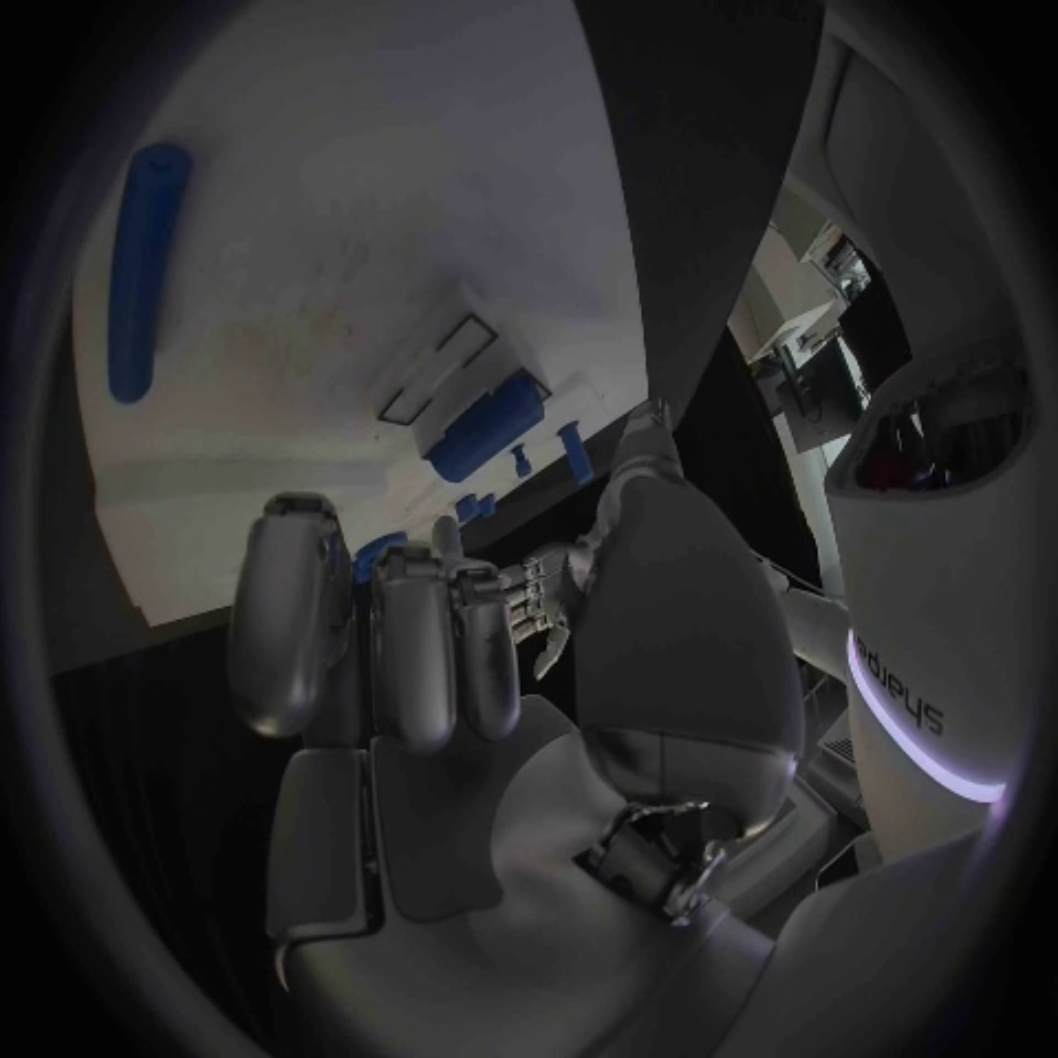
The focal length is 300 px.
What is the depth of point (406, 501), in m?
0.241
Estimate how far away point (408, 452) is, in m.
0.175
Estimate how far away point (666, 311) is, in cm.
16.7
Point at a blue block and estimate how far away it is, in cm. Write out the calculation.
Pixel: (497, 419)
Endpoints: (434, 468), (536, 390)
Apparent span = √((536 − 434)² + (468 − 390)²) = 128 px
True span ≈ 6.0 cm
Distance = focal length × true span / apparent span = 300 × 6.0 / 128 = 14.1 cm
